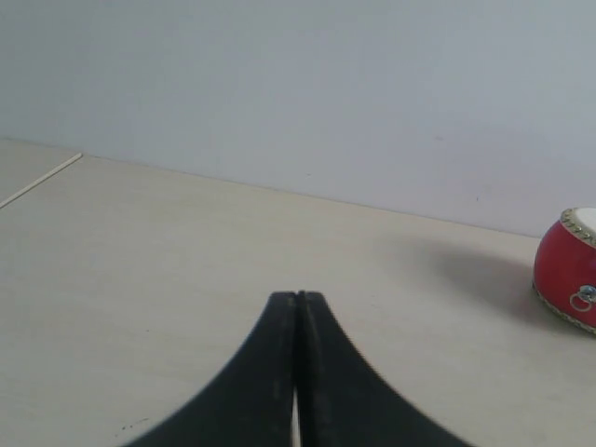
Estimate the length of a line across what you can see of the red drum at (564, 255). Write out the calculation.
Physical size: about 11.7 cm
Edge pixels: (564, 211), (564, 318)
Size in the image = 318 - 211 = 107 px
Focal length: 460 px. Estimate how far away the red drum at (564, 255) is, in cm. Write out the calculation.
Depth = focal length * physical size / size in the image = 460 * 11.7 / 107 = 50.3 cm
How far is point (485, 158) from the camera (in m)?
0.641
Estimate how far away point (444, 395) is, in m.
0.384
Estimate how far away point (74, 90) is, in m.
0.661
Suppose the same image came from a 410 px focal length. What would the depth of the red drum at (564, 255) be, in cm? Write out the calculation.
Depth = focal length * physical size / size in the image = 410 * 11.7 / 107 = 44.8 cm
